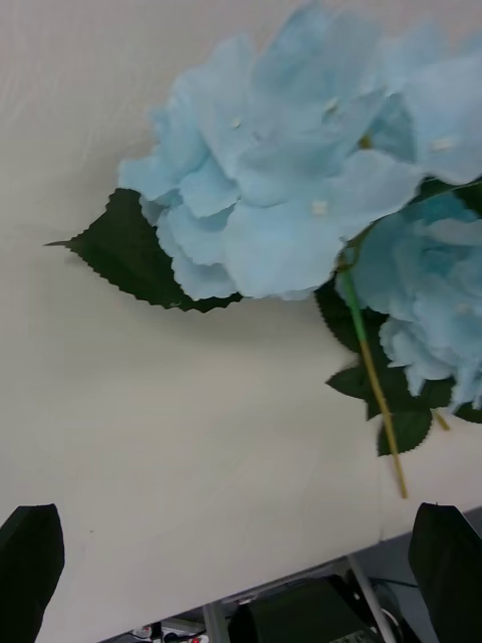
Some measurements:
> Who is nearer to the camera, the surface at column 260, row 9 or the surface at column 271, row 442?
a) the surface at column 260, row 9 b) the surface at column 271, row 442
a
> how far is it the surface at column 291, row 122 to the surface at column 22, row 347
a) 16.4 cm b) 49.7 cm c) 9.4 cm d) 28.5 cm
a
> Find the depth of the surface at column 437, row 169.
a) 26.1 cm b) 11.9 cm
b
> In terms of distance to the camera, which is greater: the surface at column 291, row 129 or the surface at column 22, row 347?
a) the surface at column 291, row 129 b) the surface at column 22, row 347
b
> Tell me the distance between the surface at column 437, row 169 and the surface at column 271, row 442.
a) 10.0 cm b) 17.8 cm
b
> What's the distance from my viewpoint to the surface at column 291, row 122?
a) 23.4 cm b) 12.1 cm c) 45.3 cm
b
